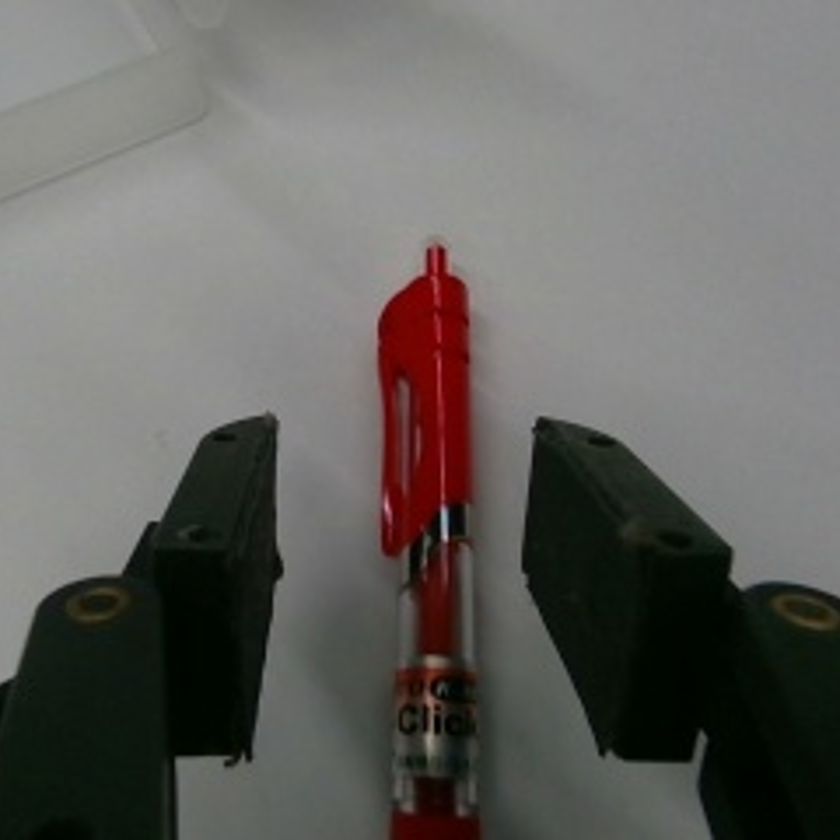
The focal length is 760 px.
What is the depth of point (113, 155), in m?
0.168
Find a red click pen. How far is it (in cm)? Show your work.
Pixel: (425, 421)
Opposite edges: (383, 542), (470, 540)
Size in the image = sqrt((470 - 383)**2 + (542 - 540)**2) = 87 px
Actual size ~ 1.4 cm
Depth = focal length * actual size / size in the image = 760 * 1.4 / 87 = 12.2 cm
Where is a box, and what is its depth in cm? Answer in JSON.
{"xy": [22, 106], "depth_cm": 14.8}
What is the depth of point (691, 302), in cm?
14.2
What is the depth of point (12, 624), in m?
0.123
